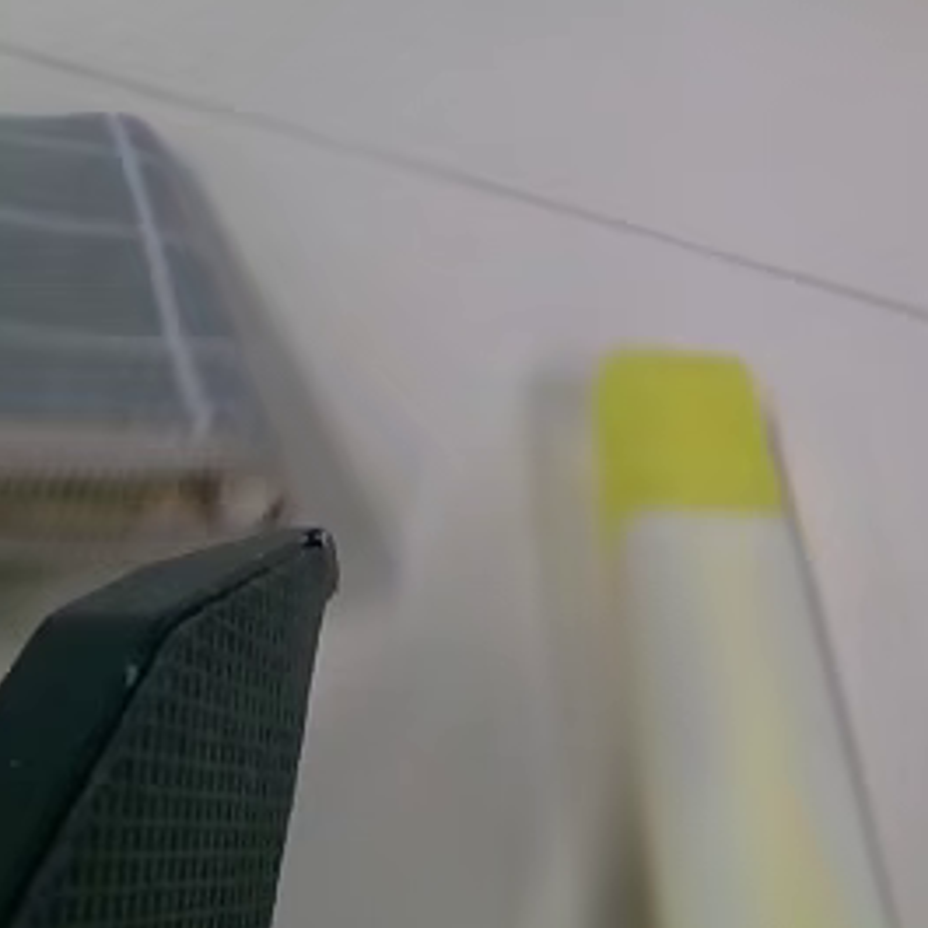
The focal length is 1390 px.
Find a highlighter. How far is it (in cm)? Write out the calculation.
Pixel: (737, 716)
Endpoints: (624, 750), (842, 720)
Apparent size = √((842 - 624)² + (750 - 720)²) = 220 px
Actual size ≈ 2.9 cm
Distance from the camera = focal length · actual size / apparent size = 1390 · 2.9 / 220 = 18.3 cm
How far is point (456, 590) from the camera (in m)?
0.195
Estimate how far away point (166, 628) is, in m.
0.074
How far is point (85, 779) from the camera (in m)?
0.064
